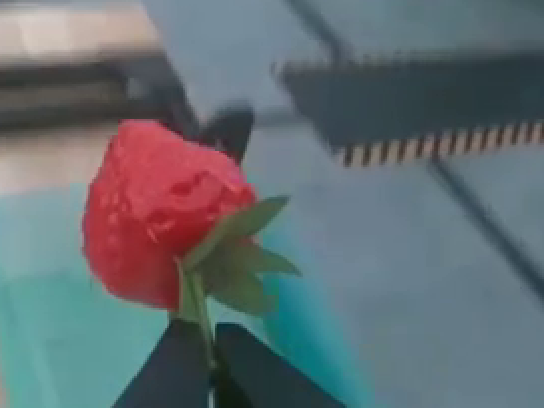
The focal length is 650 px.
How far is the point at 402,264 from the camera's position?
1.827 m

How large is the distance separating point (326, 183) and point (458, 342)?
1.871ft

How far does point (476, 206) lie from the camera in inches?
82.67

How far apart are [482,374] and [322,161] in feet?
2.465

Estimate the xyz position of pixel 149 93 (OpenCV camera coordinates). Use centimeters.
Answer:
(-10.7, -9.6, 56.7)

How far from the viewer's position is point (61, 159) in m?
0.506

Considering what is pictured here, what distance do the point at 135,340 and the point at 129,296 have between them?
1.027 feet

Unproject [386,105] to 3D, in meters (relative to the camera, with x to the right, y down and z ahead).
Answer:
(0.359, -0.319, 2.301)

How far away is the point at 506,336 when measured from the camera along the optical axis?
1.755 m

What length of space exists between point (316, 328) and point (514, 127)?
7.168 feet

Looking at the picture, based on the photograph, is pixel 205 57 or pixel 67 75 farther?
pixel 205 57

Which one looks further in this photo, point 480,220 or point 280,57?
point 280,57

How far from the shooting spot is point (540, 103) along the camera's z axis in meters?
2.596

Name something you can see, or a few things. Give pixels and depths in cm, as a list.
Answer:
- teal container (93, 366): 38.6 cm
- red strawberry (161, 212): 10.5 cm

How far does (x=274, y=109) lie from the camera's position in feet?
6.978

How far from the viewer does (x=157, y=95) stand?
0.570 metres

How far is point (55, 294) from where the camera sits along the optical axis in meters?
0.415

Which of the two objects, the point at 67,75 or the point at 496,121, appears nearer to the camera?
the point at 67,75
